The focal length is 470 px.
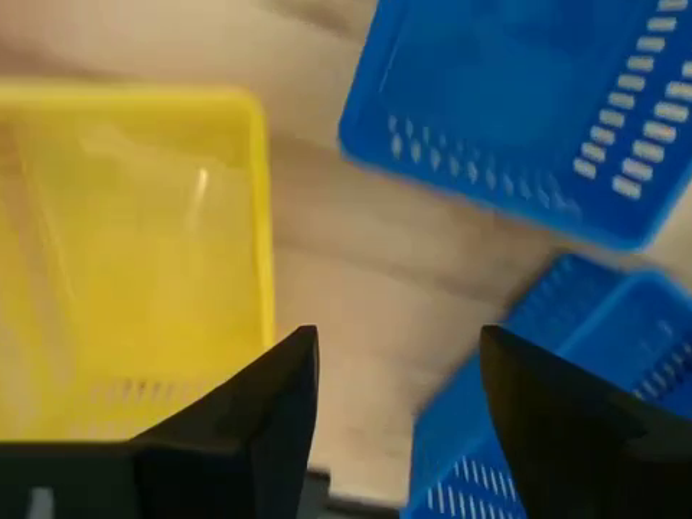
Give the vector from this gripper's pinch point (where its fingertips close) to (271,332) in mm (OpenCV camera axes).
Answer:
(-42, 8, 67)

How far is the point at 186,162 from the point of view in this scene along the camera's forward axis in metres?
0.199

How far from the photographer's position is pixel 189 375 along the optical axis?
9.51 inches

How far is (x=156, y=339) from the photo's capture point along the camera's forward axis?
0.234 m

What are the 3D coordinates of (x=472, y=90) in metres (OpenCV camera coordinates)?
(0.051, -0.069, 0.189)

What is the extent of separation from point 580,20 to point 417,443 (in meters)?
0.208

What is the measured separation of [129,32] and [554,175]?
7.07 inches

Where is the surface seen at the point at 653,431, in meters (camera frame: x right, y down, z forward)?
(0.040, 0.022, 0.059)

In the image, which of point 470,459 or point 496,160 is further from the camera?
point 470,459

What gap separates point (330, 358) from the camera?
0.799ft

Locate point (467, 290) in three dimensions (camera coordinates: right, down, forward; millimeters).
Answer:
(60, 15, 230)

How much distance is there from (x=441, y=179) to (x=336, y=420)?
0.165m

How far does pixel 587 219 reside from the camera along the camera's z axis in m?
0.164

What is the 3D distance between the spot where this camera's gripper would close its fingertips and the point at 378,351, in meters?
0.137

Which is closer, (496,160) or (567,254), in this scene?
(496,160)

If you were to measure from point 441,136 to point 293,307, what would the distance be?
4.18 inches

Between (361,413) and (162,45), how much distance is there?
0.659 ft

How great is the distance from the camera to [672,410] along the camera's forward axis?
22.1 cm

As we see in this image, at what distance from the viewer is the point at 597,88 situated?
0.619ft

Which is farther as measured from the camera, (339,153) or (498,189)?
(339,153)

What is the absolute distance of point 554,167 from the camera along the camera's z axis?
0.199m

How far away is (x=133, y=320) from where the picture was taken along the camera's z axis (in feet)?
0.754

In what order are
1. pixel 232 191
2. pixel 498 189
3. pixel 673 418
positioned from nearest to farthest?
1. pixel 673 418
2. pixel 498 189
3. pixel 232 191

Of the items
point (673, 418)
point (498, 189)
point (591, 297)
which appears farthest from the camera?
point (591, 297)

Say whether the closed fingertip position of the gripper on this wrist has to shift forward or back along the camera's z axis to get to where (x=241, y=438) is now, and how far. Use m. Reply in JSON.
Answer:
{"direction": "back", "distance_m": 0.051}

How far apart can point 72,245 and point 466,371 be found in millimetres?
198

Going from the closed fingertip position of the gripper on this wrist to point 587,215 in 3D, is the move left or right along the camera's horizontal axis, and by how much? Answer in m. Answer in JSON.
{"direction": "right", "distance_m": 0.073}
